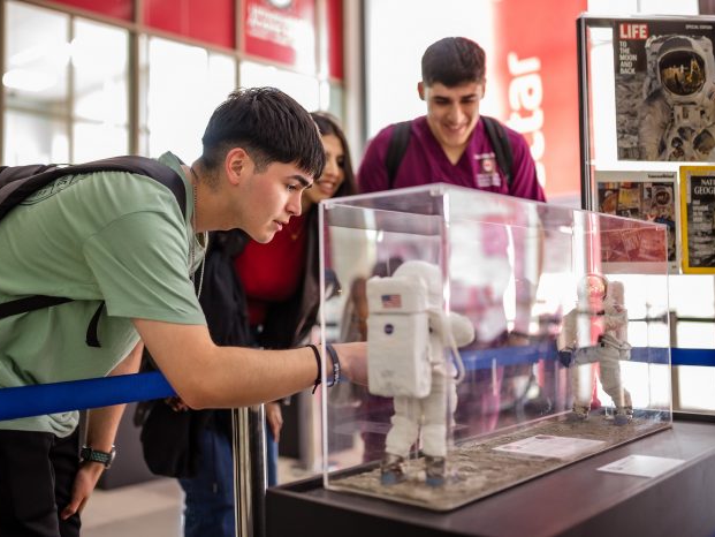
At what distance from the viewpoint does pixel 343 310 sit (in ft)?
3.88

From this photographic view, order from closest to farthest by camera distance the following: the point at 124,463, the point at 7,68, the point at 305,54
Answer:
the point at 124,463 < the point at 7,68 < the point at 305,54

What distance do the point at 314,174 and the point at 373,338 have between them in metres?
0.47

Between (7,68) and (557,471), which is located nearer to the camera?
(557,471)

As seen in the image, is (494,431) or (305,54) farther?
(305,54)

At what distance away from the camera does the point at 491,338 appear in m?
1.28

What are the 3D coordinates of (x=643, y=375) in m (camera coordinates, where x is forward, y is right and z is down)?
(1.75, 0.66, 0.25)

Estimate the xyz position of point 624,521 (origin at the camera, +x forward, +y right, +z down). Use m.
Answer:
(1.05, 0.37, 0.35)

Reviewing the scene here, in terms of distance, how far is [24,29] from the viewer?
5679mm

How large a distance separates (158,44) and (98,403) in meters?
5.69

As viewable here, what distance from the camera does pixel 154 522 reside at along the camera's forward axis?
346 centimetres

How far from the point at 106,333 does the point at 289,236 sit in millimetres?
1023

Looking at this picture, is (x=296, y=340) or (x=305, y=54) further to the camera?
(x=305, y=54)

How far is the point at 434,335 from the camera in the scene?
1042 millimetres

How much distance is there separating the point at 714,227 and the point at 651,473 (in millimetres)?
1101

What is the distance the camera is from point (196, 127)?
668 cm

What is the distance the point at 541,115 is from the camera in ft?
19.6

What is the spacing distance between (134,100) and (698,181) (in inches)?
202

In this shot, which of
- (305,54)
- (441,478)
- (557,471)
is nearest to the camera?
(441,478)

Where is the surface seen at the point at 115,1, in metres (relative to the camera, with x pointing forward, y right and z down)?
(6.19, -1.98, -2.19)

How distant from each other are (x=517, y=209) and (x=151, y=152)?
5.42 metres

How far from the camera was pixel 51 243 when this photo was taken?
1201mm

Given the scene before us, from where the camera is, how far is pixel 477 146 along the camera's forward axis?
2.28 metres
